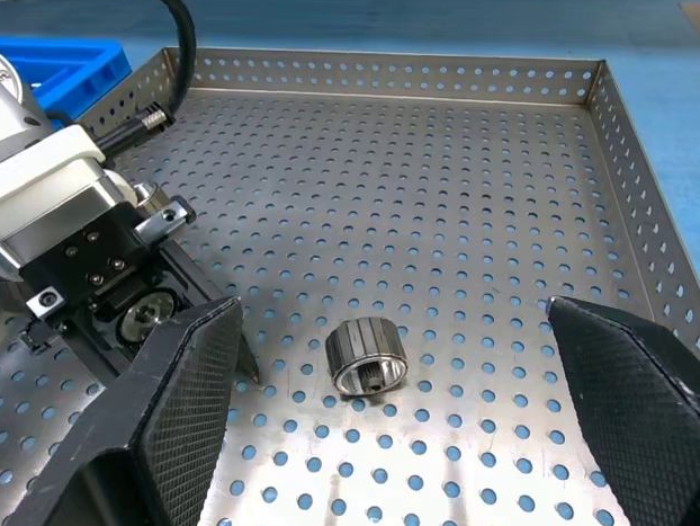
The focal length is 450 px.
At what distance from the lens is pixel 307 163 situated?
13.72 inches

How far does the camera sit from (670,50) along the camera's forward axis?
449mm

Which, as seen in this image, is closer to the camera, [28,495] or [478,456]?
[28,495]

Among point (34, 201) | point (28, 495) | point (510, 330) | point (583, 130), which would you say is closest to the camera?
point (28, 495)

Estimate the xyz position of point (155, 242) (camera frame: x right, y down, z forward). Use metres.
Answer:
(-0.078, -0.008, 0.175)

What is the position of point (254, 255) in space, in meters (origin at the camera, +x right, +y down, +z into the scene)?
(-0.060, -0.005, 0.280)

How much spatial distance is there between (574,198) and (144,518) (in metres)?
0.319

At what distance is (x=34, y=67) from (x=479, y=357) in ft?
1.491

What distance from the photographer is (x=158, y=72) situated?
414 millimetres

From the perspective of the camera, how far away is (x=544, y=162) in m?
0.340

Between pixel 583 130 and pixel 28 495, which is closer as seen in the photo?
pixel 28 495

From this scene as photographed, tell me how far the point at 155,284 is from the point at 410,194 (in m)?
0.189

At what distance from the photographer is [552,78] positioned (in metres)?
0.386

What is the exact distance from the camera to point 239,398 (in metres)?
0.211

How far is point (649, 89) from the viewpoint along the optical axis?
1.322 feet

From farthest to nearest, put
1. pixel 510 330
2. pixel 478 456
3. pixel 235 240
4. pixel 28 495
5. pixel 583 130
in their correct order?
pixel 583 130 → pixel 235 240 → pixel 510 330 → pixel 478 456 → pixel 28 495

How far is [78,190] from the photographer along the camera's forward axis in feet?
0.489

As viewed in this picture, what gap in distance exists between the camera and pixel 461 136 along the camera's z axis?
368 millimetres

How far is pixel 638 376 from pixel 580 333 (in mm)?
18

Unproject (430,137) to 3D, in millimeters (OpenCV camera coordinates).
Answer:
(67, -104, 371)

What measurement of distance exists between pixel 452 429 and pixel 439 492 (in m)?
0.028

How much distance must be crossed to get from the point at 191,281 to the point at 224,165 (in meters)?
0.185

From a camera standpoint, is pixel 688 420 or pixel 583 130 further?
pixel 583 130
